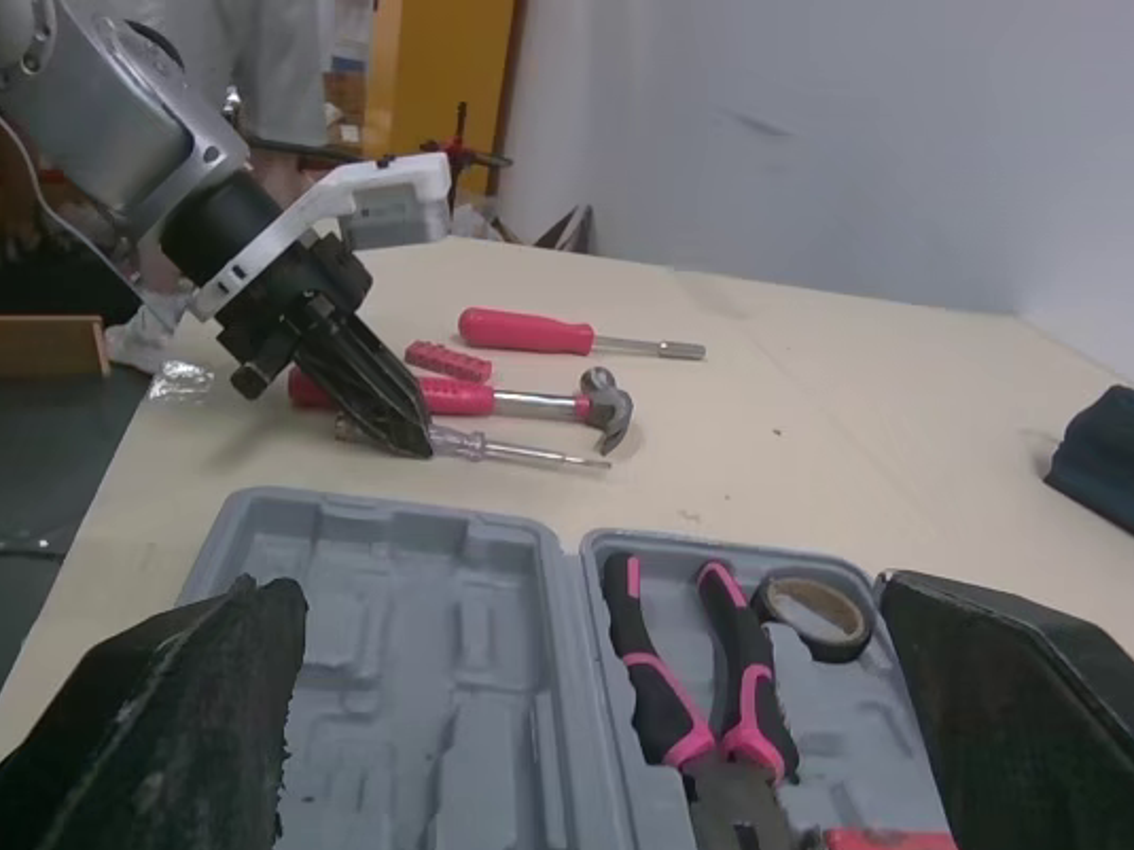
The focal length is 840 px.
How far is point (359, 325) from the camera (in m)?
0.363
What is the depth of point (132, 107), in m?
0.303
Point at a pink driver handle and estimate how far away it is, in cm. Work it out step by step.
Location: (492, 329)
Edge pixels: (458, 325), (595, 340)
Size in the image = √((595 - 458)² + (340 - 325)²) = 138 px
Physical size ≈ 9.0 cm
Distance from the camera = focal length · physical size / size in the image = 840 · 9.0 / 138 = 54.8 cm
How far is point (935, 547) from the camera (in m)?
0.413
